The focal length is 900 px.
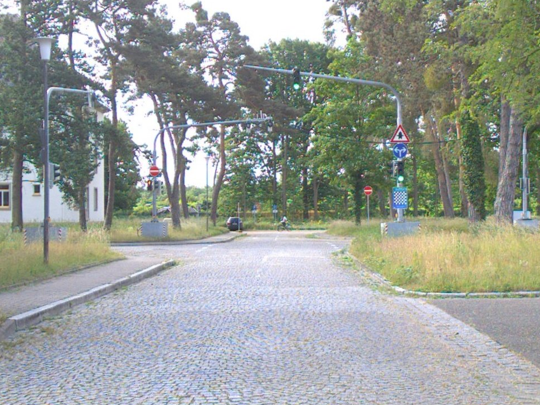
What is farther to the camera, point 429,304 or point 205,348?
point 429,304

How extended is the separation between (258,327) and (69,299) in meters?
5.07

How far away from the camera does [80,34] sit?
53.7 metres

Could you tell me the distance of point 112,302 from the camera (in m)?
16.6

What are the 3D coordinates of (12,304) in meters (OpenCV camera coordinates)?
(-4.21, 1.59, 14.95)

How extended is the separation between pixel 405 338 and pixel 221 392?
4137mm

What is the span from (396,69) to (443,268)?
1062 inches

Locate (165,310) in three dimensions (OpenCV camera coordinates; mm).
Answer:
(-1679, 1652, 14601)

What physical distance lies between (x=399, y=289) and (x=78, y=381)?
1130cm

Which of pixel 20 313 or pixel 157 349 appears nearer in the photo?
pixel 157 349

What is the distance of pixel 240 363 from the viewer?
9.09m

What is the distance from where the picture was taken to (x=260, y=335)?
1124 centimetres

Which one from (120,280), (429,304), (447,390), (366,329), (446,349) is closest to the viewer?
(447,390)

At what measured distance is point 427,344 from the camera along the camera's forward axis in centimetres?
1077

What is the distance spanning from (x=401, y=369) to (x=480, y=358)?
4.66ft

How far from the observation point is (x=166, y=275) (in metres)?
24.7

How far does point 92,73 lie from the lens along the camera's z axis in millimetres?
51590

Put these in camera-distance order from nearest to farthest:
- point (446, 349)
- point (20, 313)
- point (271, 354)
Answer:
point (271, 354) → point (446, 349) → point (20, 313)

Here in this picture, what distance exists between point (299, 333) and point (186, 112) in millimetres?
45714

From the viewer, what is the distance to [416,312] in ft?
47.6

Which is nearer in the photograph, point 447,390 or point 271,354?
point 447,390

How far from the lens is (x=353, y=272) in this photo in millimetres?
25656

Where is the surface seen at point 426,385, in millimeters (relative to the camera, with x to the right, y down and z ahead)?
(1429, 1589, 8198)
